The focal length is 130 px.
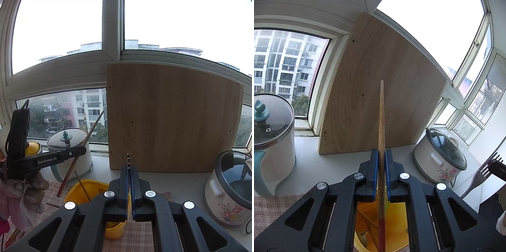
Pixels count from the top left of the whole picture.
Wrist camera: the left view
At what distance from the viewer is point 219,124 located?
39.5 centimetres

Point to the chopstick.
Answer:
(89, 134)

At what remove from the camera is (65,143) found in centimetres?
42.0

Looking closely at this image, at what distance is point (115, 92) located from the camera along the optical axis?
16.51 inches

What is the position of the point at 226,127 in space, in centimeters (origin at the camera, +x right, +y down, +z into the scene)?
(41.2, -0.4, 39.3)

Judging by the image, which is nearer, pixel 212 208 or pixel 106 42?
pixel 212 208

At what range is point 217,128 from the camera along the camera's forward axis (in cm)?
40.1

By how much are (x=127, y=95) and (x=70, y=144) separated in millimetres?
263

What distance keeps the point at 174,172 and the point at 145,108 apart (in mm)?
295

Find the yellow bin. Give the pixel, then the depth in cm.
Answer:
(92, 186), 29.1 cm

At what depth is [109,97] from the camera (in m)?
0.426

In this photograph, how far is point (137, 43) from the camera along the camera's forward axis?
1.430 ft

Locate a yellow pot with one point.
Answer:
(32, 149)

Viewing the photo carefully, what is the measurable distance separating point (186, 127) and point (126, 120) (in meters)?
0.222

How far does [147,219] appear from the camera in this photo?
0.204ft

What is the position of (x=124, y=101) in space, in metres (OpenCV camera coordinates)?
(-0.005, -0.084, 0.424)

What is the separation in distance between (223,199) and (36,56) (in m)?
0.931

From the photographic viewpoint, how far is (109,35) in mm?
368

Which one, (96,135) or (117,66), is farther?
(96,135)

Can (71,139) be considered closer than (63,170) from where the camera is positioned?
No

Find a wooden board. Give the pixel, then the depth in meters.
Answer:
[173,118], 0.418 meters

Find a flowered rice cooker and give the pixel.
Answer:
(237, 188)
